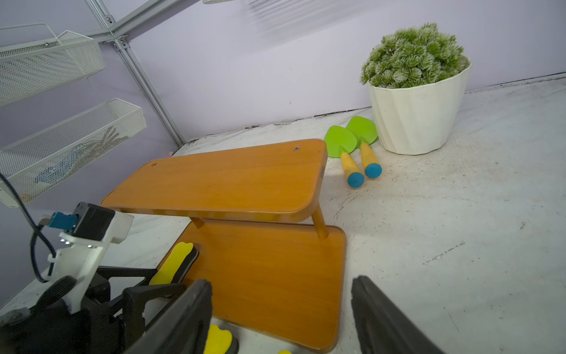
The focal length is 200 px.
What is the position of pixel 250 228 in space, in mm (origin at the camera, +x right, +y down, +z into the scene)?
(-56, 80, 342)

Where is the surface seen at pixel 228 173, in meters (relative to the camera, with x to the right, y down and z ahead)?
(-0.059, -0.004, 0.216)

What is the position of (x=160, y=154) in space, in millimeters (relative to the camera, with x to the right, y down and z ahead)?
(-498, -86, 815)

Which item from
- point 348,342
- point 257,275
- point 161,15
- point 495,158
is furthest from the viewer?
point 161,15

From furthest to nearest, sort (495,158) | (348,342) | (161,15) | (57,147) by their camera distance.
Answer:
(161,15) → (57,147) → (495,158) → (348,342)

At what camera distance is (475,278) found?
8.23 inches

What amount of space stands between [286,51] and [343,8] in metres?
0.155

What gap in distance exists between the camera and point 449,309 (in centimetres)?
19.7

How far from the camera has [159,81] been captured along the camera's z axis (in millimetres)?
729

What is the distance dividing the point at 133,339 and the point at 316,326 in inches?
7.15

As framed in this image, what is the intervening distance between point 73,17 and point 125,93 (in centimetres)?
21.1

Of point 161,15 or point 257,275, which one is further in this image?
point 161,15

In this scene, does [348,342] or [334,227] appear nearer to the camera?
[348,342]

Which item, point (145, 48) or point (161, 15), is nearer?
point (161, 15)

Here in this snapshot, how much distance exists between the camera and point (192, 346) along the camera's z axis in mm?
79

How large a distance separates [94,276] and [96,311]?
0.058m

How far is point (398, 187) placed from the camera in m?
0.322

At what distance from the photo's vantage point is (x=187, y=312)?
7.3 cm

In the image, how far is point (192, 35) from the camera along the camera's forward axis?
586 mm

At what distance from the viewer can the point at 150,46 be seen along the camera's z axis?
0.652m

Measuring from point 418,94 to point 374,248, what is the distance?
0.678ft

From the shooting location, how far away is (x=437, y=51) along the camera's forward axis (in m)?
0.283

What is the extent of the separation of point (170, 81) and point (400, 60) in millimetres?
726
